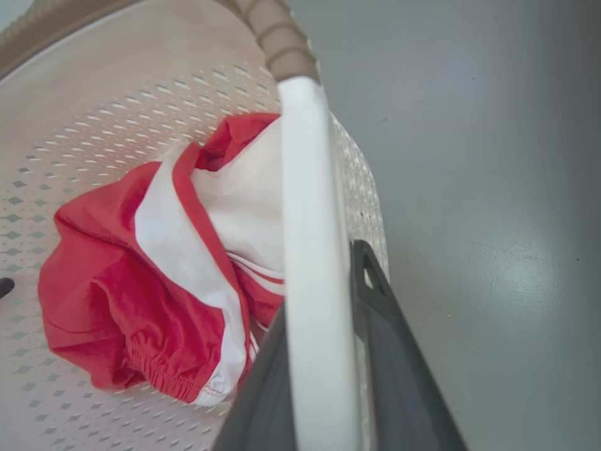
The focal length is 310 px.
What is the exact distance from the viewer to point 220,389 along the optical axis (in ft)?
0.599

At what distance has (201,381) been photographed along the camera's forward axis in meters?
0.175

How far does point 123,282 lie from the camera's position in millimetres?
175

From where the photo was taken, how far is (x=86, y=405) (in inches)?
8.00

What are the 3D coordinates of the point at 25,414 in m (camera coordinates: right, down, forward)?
(-0.170, 0.117, 0.194)

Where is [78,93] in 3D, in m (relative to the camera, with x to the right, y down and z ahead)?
(-0.108, -0.065, 0.154)

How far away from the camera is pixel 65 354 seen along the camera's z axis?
0.194 meters

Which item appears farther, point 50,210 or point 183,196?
point 50,210

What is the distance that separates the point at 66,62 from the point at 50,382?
199 millimetres

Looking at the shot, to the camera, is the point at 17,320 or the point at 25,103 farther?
the point at 17,320

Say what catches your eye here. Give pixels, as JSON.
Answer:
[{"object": "pale glare", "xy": [521, 265]}]

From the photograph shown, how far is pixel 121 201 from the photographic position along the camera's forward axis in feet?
0.564

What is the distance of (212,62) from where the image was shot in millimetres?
135

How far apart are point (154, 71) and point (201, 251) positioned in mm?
85

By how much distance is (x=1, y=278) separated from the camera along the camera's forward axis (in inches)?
8.09

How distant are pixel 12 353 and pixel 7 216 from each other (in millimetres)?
89

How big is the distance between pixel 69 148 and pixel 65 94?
58 millimetres

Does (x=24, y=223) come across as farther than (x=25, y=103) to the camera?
Yes
